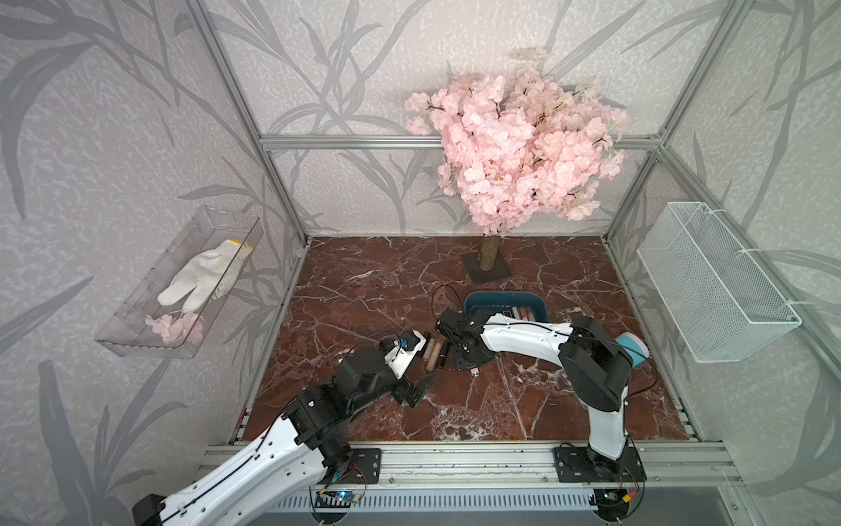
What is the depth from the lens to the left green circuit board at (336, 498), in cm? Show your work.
Physical size ~ 10.5 cm
Edge pixels: (313, 498), (359, 498)
Apparent size = 359 - 313 = 46 px
Focal length ~ 320 px
Depth = focal length * physical size / apparent size = 320 * 10.5 / 46 = 73.0 cm
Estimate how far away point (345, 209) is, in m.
1.188
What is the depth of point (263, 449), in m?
0.478
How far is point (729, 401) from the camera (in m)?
0.764
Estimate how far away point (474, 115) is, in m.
0.556
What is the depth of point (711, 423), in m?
0.820
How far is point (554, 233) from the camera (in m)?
1.269
